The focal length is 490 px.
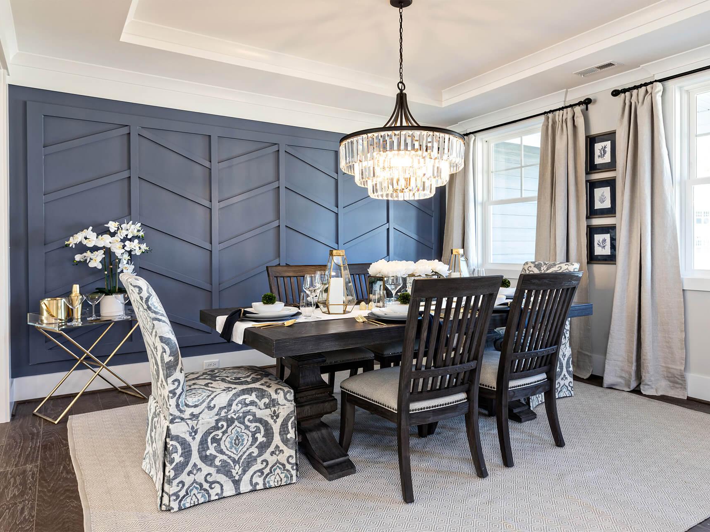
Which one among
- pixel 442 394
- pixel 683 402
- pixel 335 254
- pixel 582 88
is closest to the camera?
pixel 442 394

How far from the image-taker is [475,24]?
3.23 m

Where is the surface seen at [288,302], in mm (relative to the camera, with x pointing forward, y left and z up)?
(3357, 449, -250)

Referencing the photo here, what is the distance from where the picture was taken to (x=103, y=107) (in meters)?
3.73

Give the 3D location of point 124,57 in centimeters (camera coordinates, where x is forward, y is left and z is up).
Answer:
(352, 161, 146)

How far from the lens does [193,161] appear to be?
4074mm

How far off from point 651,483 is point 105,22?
12.5 ft

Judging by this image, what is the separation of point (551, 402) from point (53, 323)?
304 cm

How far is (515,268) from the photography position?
4774 mm

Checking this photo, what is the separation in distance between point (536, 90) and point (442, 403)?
10.3 ft

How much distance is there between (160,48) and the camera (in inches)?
132

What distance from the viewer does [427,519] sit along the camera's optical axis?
1899 mm

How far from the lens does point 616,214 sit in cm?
379

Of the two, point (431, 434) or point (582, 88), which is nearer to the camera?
point (431, 434)

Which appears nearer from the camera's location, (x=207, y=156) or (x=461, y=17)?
(x=461, y=17)

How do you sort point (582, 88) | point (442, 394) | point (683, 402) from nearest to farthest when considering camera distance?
point (442, 394) → point (683, 402) → point (582, 88)

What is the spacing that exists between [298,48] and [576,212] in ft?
8.36

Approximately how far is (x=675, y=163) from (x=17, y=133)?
182 inches

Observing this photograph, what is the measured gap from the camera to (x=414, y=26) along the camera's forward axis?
327cm

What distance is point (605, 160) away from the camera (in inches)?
153

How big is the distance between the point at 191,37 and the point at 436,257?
3310 mm

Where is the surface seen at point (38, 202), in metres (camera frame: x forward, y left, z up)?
(3.51, 2.21, 0.44)
